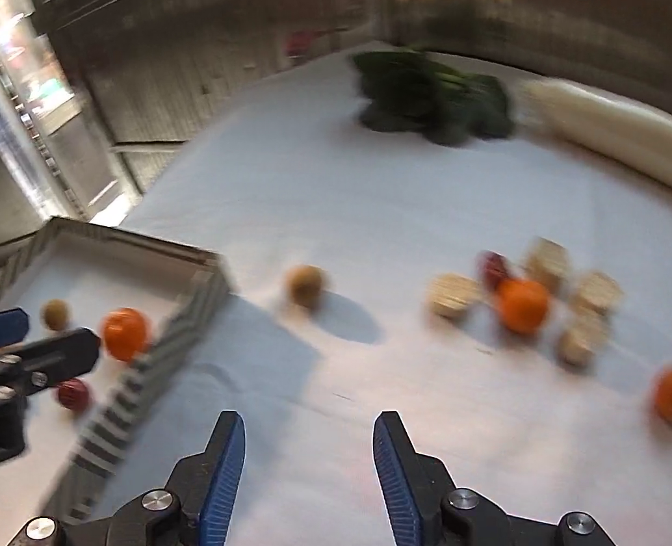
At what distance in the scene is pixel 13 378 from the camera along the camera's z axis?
0.093 m

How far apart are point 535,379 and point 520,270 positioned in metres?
0.080

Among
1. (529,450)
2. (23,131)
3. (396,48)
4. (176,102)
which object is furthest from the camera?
(23,131)

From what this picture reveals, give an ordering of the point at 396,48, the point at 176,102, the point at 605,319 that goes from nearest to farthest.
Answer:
the point at 605,319, the point at 396,48, the point at 176,102

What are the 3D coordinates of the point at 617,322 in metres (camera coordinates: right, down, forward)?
(0.183, 0.025, 0.211)

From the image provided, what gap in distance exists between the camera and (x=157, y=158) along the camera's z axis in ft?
3.285

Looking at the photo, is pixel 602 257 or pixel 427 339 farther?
pixel 602 257

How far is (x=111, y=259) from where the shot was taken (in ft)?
0.994

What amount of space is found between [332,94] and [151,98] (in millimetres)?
602

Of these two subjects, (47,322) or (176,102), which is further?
(176,102)

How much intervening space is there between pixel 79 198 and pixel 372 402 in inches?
82.08

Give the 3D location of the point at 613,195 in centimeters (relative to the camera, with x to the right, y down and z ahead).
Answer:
(24.7, -7.6, 29.0)

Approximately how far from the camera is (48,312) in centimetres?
24.8

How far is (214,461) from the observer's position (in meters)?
0.086

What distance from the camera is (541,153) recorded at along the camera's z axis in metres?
0.337

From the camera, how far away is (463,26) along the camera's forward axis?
485mm

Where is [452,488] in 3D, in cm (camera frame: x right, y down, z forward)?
(2.7, 4.7, 7.8)

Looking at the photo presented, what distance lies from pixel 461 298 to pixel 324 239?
110 millimetres

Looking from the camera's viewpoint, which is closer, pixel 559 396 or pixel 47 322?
pixel 559 396

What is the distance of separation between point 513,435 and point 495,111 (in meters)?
0.311

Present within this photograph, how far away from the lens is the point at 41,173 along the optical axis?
4.899 feet

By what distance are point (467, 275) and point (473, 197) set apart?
8.3cm

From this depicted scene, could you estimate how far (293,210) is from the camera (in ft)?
1.037
